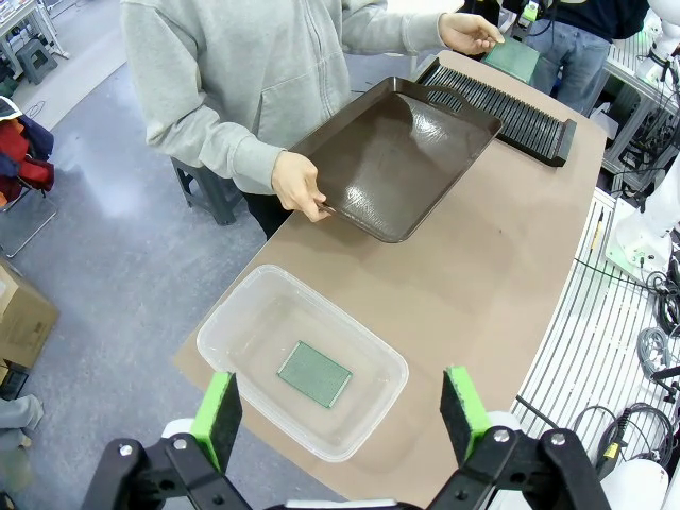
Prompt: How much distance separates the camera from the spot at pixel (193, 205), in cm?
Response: 191.9 cm

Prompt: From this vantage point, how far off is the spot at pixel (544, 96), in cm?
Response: 99.4 cm

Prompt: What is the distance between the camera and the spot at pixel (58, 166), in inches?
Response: 84.4 in

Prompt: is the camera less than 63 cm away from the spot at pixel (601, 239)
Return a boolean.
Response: False

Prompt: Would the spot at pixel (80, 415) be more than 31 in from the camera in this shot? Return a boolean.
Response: True

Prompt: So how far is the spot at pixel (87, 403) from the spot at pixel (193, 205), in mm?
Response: 1162 mm

